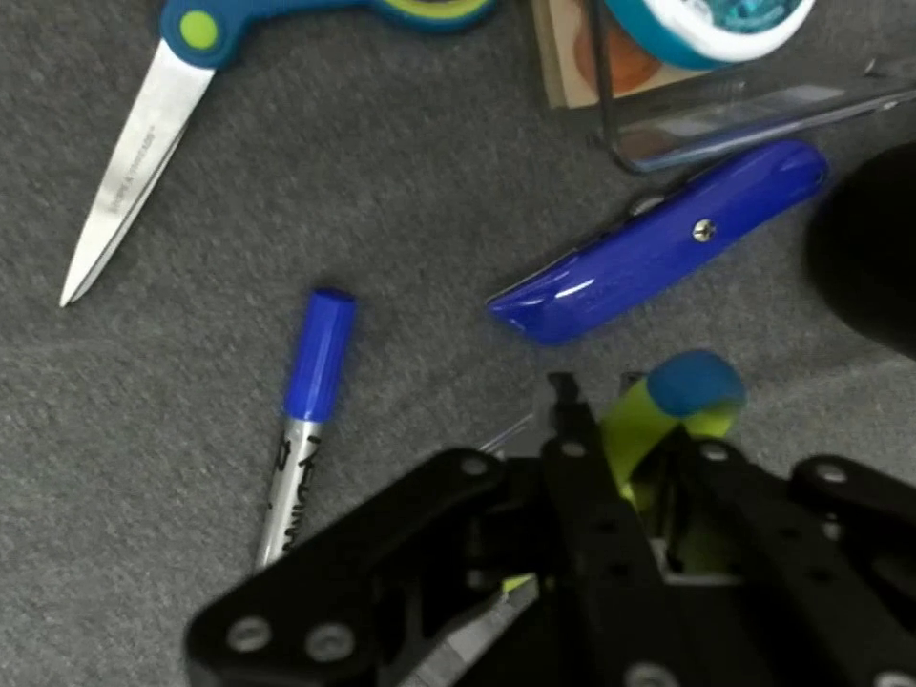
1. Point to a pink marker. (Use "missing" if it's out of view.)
missing
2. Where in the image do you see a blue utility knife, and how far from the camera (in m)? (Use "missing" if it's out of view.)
x=663, y=248, 0.257m
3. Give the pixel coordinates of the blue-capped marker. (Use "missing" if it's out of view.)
x=321, y=358
